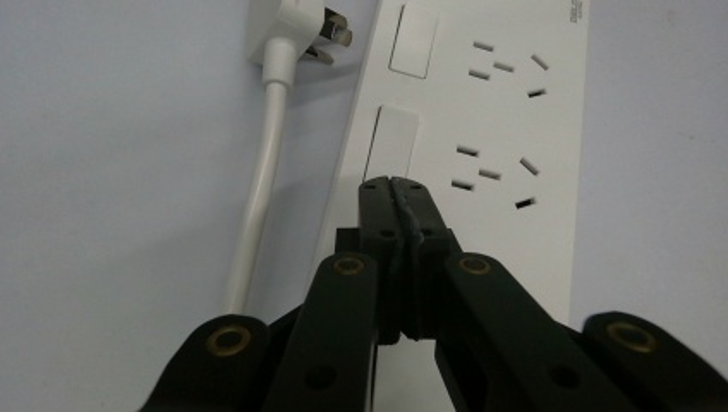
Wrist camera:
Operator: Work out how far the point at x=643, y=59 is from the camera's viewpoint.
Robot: 18.5 centimeters.
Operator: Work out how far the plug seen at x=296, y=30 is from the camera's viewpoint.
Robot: 12.7 centimeters.
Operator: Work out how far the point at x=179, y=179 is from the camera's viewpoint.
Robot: 13.9 centimeters.
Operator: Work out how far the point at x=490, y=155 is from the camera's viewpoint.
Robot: 13.2 centimeters.
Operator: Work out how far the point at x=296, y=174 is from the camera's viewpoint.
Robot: 14.6 centimeters.
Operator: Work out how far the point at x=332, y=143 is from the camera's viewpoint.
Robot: 15.2 centimeters.
